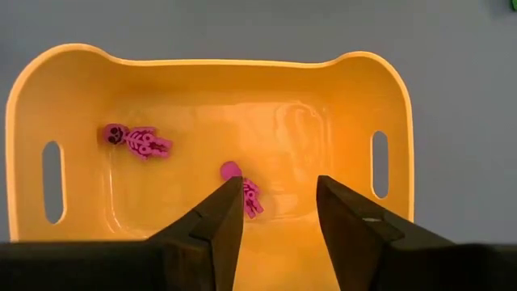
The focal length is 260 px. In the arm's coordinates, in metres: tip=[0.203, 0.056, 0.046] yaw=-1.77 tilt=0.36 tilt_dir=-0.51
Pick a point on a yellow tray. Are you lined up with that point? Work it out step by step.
Yellow tray: at (286, 117)
Going straight down, the gripper lands at: (265, 175)
Error right in the picture ≈ 0.012 m
Error up in the picture ≈ 0.035 m
Picture right, in the arm's axes = (cos(yaw), sin(yaw)) = (cos(-1.77), sin(-1.77)) = (-0.198, -0.980)
Picture up, in the arm's axes = (-sin(yaw), cos(yaw)) = (0.980, -0.198)
Move = error right * picture right + error up * picture up = 0.012 * (-0.198, -0.980) + 0.035 * (0.980, -0.198) = (0.032, -0.019) m
Goal = tip + move = (0.203, 0.056) + (0.032, -0.019) = (0.235, 0.037) m
Length of the move = sqrt(0.032^2 + (-0.019)^2) = 0.037 m
Lined up (within 0.02 m)? 0.037 >= 0.02, so no
